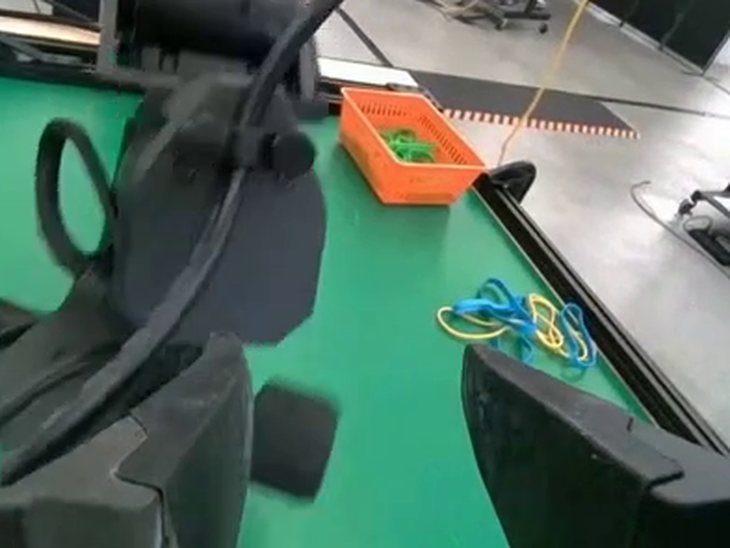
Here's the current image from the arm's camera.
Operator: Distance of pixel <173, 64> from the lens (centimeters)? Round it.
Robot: 21cm
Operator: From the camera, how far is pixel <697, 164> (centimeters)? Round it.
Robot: 355cm
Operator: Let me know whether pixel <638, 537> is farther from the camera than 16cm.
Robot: no
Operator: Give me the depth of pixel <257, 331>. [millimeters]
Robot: 178mm
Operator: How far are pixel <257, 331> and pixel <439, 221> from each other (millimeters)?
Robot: 461mm
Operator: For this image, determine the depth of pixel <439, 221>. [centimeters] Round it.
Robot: 62cm
